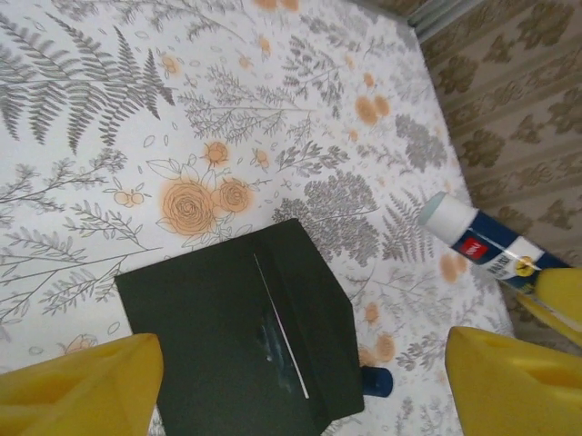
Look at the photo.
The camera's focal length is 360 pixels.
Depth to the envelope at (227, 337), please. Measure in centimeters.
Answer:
26.1 centimeters
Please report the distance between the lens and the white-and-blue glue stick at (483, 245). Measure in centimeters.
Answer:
17.5 centimeters
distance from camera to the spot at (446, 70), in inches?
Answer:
25.4 inches
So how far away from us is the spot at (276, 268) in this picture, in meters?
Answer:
0.305 meters
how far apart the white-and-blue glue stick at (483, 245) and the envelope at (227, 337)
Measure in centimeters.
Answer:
18.3 centimeters
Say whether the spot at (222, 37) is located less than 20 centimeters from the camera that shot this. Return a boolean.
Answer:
false
